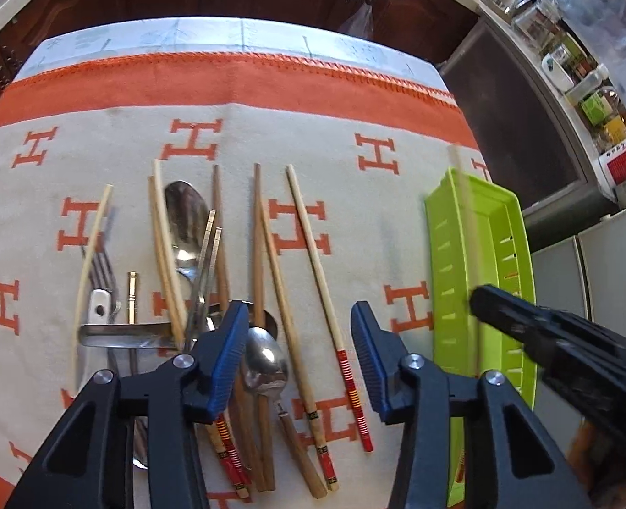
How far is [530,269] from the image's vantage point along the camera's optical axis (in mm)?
229

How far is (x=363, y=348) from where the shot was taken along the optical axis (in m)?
0.096

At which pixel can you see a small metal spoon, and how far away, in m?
(266, 364), 0.165 m

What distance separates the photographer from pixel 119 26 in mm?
219

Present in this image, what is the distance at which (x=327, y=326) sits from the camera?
20.2 centimetres

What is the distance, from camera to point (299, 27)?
0.304m

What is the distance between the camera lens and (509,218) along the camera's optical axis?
0.263 meters

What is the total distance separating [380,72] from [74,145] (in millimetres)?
376

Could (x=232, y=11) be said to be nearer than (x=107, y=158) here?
No

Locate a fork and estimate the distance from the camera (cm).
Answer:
(102,260), 16.2 cm

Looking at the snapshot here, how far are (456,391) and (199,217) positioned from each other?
0.561ft

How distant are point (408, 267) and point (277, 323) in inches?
4.89

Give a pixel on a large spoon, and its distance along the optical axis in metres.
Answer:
(184,223), 0.171 metres

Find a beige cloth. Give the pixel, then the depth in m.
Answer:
(354, 94), 0.281 m

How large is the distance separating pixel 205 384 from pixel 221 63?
0.299 m

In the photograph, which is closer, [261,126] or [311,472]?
[311,472]

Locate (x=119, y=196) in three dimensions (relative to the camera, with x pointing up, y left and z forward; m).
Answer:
(0.042, 0.149, 0.177)

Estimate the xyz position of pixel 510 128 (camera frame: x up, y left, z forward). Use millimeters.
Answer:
(317, -530, 551)

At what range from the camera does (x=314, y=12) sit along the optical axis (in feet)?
1.863

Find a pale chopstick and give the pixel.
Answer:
(468, 237)

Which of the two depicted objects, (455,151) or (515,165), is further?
(515,165)

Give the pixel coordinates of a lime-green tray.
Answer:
[442, 265]

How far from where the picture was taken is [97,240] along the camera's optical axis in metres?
0.163
